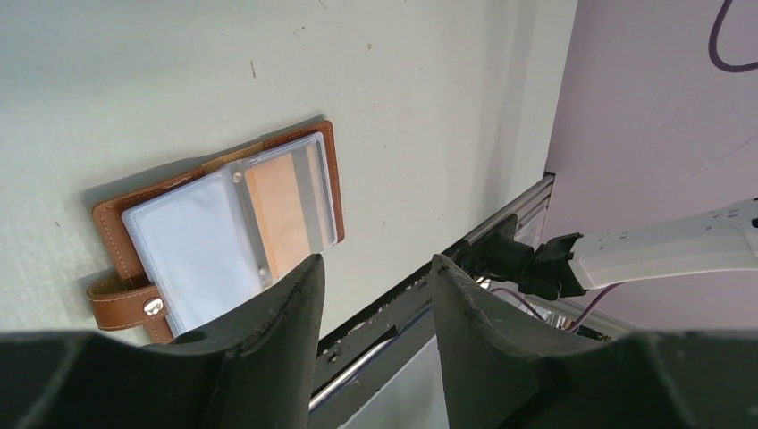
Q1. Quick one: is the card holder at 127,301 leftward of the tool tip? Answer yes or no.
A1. yes

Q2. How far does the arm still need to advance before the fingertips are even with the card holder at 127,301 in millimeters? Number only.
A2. 9

